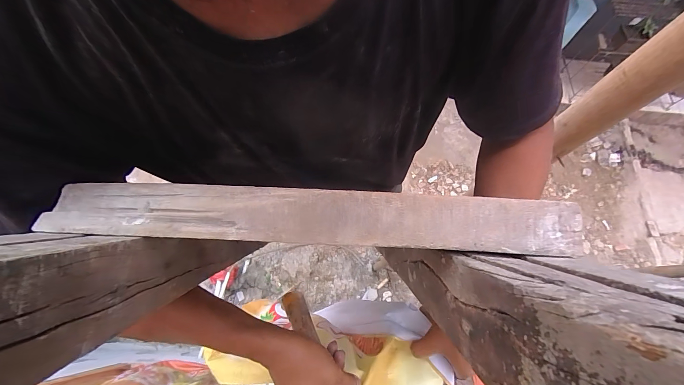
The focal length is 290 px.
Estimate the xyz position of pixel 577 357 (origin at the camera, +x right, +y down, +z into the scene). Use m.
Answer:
(0.082, 0.057, 0.100)

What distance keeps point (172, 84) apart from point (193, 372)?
54.74 inches

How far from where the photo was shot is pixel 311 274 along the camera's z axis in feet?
7.210

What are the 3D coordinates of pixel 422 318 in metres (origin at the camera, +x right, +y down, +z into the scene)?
(0.121, 0.189, 0.433)

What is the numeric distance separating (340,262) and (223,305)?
6.602 ft

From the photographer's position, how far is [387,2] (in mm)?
179

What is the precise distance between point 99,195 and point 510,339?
0.285 meters

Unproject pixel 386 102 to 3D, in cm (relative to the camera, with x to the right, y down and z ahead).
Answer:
(3.6, -7.4, 23.7)

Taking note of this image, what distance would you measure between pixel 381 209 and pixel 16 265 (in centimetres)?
18.6

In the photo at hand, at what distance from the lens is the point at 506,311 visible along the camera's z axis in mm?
141

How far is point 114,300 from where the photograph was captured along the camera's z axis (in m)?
0.176

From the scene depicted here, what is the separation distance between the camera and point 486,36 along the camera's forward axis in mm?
221

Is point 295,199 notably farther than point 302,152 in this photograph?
No

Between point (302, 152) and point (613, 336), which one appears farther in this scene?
point (302, 152)

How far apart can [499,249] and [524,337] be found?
8.8 cm

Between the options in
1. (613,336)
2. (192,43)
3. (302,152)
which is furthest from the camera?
(302,152)

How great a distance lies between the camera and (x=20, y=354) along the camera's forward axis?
12.1 centimetres

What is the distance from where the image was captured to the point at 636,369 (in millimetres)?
80

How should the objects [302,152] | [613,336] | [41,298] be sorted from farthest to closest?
[302,152], [41,298], [613,336]

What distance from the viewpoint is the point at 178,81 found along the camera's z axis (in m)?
0.180

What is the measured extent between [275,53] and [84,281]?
0.547 feet

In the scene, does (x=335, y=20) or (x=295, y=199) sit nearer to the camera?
(x=335, y=20)

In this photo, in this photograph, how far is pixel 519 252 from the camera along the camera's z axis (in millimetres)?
205
